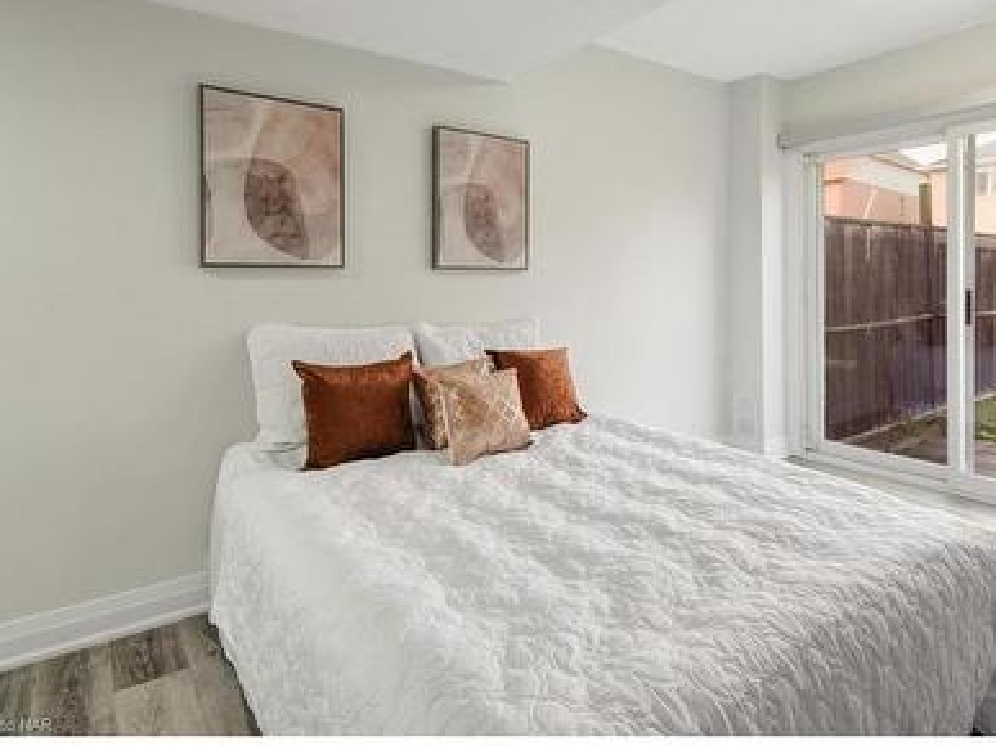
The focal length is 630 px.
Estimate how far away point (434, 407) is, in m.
2.299
